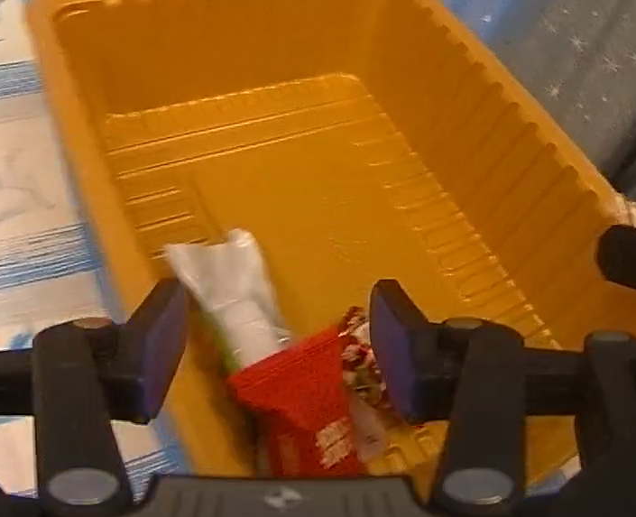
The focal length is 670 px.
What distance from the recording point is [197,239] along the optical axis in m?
0.301

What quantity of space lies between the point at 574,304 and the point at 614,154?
1120mm

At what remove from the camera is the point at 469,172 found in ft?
1.116

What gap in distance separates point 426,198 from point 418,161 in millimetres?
27

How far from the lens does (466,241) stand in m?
0.339

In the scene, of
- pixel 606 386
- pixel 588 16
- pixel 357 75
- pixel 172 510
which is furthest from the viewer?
pixel 588 16

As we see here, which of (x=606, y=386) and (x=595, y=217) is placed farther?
(x=595, y=217)

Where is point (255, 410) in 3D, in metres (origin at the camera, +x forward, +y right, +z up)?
(0.226, -0.021, -0.053)

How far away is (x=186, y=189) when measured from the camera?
315 mm

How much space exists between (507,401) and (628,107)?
1.274m

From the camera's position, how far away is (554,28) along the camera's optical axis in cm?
110.6

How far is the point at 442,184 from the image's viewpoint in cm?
35.5

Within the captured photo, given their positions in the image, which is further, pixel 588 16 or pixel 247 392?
pixel 588 16

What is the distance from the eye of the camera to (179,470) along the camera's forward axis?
0.795 ft

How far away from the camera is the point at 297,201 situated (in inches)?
12.94

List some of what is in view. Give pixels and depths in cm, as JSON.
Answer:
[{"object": "red packet", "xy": [300, 395], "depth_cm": 23.3}]

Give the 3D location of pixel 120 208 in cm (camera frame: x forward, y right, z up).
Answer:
(22.3, -6.7, 1.6)
